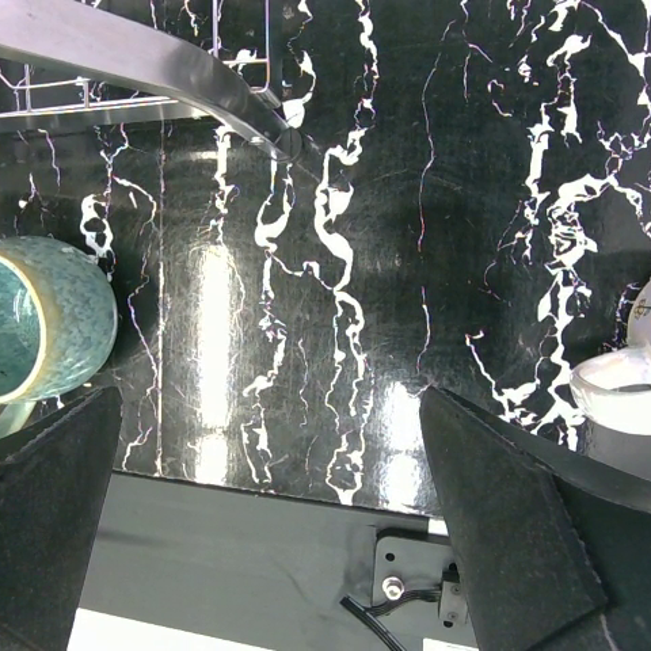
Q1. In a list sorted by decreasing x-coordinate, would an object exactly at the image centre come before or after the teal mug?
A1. before

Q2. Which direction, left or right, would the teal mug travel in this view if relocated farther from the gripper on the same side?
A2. left

